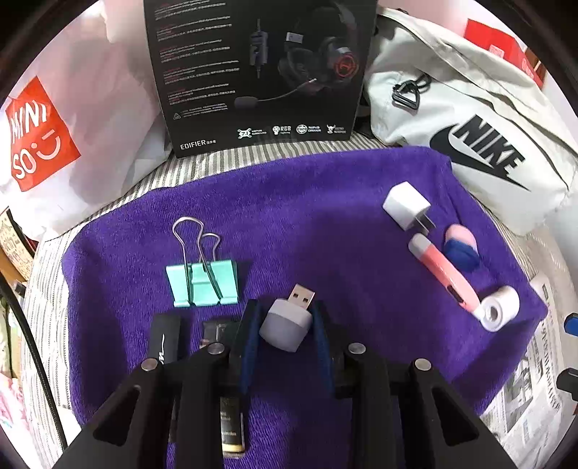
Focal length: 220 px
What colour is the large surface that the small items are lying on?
Dark purple.
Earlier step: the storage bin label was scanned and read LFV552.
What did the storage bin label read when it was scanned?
The storage bin label read LFV552.
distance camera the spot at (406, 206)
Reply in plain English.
Close to 5.8 inches.
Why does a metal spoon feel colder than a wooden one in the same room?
Metal conducts heat away from your hand faster than wood does.
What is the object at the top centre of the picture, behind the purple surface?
It is a black box with a picture of a headset on it.
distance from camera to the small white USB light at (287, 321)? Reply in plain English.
The small white USB light at (287, 321) sits about 4.2 inches away.
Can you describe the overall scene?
A dark purple, tray-like surface holds small items, including a binder clip, a white object between the gripper's fingers and a few pieces on the right. Behind it are a black box with a headset pictured on it and some white packaging, all on a striped cloth.
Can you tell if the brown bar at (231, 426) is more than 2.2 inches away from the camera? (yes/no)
yes
